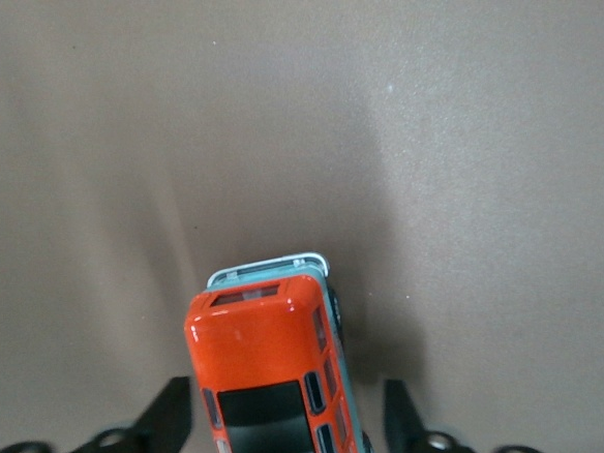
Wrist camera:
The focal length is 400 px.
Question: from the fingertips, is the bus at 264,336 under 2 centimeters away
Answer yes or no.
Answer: no

